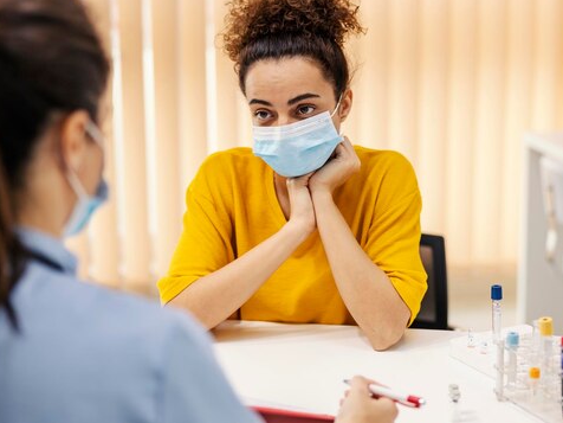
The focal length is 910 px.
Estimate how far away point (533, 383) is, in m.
1.307
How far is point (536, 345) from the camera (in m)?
1.374
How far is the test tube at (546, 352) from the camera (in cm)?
131.2
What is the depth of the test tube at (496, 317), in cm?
147.0
